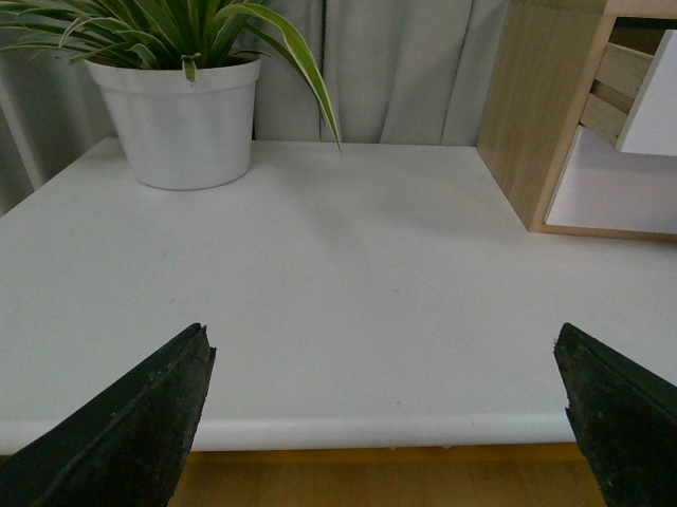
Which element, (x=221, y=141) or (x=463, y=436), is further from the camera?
(x=221, y=141)

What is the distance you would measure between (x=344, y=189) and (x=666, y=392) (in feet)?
1.49

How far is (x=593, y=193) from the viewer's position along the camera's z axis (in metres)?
0.40

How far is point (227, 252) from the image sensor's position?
38.7cm

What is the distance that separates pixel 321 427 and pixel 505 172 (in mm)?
405

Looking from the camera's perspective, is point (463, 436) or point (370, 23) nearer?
point (463, 436)

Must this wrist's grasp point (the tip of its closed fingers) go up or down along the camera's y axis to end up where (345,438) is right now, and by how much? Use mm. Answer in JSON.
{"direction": "down", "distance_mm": 87}

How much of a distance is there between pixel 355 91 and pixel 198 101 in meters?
0.26

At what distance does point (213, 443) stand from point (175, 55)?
34.7 centimetres

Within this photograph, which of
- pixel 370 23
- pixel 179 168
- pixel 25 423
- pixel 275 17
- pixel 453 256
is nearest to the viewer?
pixel 25 423

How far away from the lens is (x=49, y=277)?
1.132 feet

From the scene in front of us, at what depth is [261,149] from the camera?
23.83 inches

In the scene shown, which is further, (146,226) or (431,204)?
(431,204)

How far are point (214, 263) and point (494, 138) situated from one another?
40.9 centimetres

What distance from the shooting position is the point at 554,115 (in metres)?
0.40

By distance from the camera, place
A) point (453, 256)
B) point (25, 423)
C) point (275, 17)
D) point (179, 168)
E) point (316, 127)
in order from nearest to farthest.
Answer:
point (25, 423), point (275, 17), point (453, 256), point (179, 168), point (316, 127)

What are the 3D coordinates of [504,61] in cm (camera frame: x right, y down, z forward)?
(21.2, -25.3, 53.6)

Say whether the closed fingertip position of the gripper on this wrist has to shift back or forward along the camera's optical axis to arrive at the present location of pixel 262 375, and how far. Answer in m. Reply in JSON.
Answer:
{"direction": "forward", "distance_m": 0.169}

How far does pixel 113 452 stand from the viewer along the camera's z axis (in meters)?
0.06

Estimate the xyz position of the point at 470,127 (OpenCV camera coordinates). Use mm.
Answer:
(200, -201, 638)

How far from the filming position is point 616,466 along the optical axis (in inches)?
3.14

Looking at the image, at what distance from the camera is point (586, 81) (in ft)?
1.15

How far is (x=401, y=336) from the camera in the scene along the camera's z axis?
306 mm

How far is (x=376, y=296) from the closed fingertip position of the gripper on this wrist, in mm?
243

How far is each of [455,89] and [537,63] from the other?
0.17 meters

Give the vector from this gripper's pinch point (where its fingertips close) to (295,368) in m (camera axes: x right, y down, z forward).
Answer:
(-0.038, 0.053, 0.175)

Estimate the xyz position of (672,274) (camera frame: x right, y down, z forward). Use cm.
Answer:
(31.2, 1.4, 39.1)
